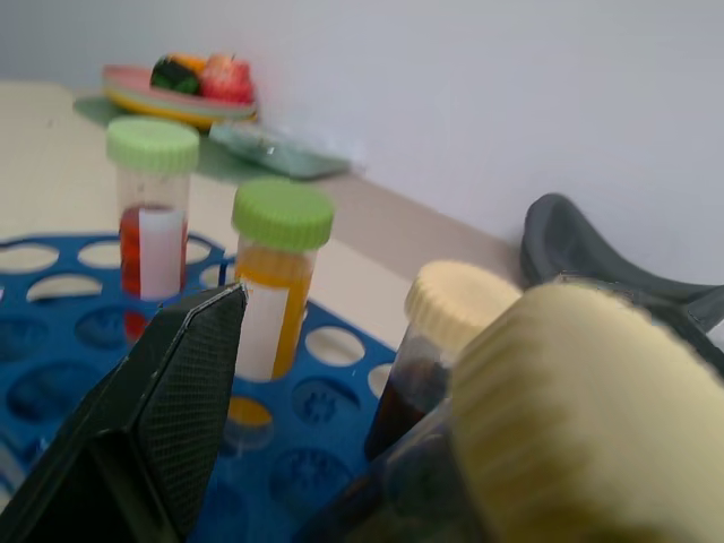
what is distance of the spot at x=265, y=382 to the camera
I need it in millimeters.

177 mm

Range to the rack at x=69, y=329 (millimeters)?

171 mm

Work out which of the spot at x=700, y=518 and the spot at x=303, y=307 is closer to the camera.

The spot at x=700, y=518

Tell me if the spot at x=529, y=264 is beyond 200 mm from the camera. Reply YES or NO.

YES

